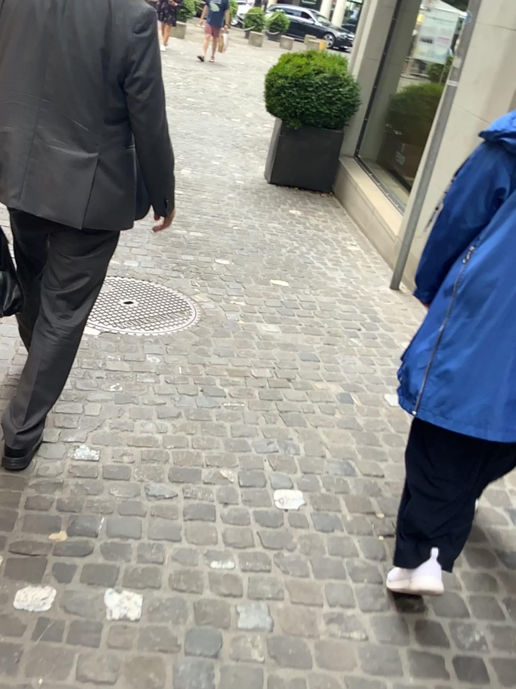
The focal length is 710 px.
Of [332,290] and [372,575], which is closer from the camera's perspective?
[372,575]

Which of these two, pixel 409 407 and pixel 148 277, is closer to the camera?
pixel 409 407

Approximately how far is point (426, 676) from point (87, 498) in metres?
1.03

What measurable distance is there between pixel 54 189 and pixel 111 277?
1.86 m

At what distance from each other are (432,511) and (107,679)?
2.88 ft

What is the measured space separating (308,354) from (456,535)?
152 cm

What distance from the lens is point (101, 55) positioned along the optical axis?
1815 millimetres

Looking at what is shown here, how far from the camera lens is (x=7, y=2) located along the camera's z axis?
1807 mm

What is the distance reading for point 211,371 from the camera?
2.98 m

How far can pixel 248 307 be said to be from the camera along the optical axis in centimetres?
370

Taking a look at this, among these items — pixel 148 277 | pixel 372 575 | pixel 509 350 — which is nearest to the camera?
pixel 509 350

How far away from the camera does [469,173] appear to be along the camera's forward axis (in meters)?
1.75

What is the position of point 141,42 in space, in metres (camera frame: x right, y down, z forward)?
(-0.31, -0.81, 1.86)

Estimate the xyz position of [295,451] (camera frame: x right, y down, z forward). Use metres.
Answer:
(0.13, 0.37, 2.53)

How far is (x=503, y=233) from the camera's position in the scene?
163 cm

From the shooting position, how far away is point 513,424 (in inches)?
66.2

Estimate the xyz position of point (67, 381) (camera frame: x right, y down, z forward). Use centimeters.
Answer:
(-72, 14, 269)

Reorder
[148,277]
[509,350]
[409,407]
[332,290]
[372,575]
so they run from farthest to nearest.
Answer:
[332,290] > [148,277] > [372,575] > [409,407] > [509,350]

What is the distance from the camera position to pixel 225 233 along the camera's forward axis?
15.9 feet

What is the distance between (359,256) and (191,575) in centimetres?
332

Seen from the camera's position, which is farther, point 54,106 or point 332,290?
point 332,290

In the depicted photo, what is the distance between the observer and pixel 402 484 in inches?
75.4

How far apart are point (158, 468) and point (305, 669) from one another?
32.7 inches
